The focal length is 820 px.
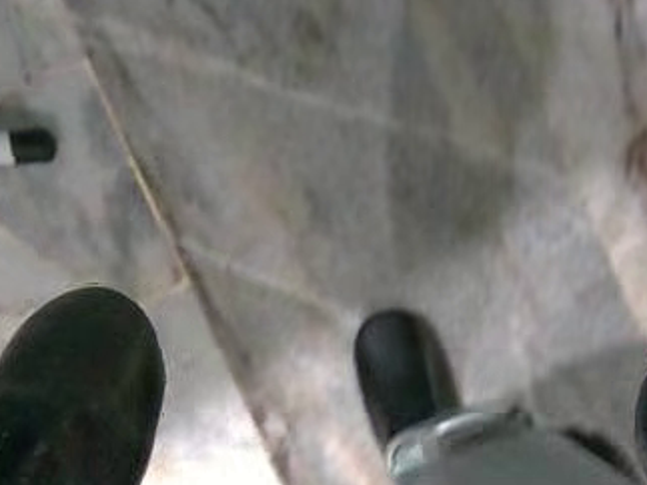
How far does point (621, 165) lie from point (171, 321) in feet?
1.22

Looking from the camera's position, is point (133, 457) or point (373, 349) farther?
point (373, 349)

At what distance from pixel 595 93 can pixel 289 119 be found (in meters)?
0.24

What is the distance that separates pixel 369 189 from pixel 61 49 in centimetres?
26.3

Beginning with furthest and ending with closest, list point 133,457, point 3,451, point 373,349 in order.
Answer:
point 373,349, point 133,457, point 3,451

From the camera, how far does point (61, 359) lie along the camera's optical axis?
0.08 meters

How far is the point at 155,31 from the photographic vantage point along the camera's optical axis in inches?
25.86

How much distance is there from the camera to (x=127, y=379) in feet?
0.29

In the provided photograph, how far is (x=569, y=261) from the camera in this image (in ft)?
2.07

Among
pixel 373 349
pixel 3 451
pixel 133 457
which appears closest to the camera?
pixel 3 451

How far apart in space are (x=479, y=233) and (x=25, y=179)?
14.04 inches

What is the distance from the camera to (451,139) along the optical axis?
25.19 inches

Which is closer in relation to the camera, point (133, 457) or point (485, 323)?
point (133, 457)

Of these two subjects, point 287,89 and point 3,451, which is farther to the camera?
point 287,89

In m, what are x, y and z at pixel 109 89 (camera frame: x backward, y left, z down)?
(-0.657, 0.165, -0.117)

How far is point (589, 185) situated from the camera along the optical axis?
2.079 ft

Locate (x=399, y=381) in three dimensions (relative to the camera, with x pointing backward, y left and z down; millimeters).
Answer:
(-605, -58, 105)

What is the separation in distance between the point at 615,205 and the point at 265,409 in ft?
1.04

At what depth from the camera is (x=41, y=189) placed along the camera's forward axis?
0.66 m

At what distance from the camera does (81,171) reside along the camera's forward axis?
0.65 m

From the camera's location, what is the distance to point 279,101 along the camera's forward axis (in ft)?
2.13

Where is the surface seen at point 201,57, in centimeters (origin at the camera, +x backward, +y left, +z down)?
(-65.3, 9.3, -14.1)

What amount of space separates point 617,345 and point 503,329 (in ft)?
0.30
